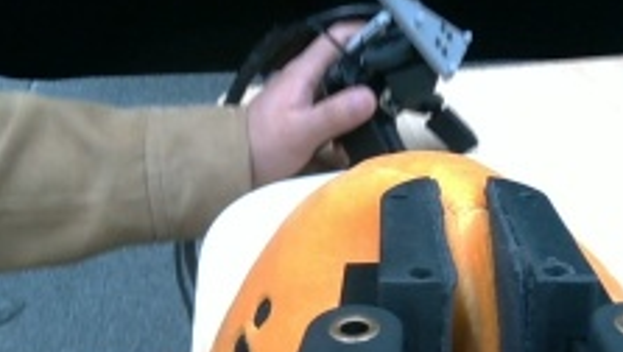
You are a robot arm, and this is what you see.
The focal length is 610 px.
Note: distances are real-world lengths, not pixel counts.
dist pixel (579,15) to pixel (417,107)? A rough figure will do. 4 ft
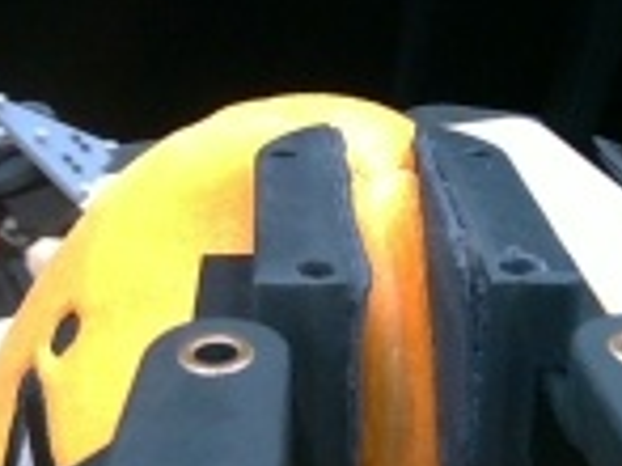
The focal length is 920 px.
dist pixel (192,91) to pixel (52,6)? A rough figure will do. 1 ft
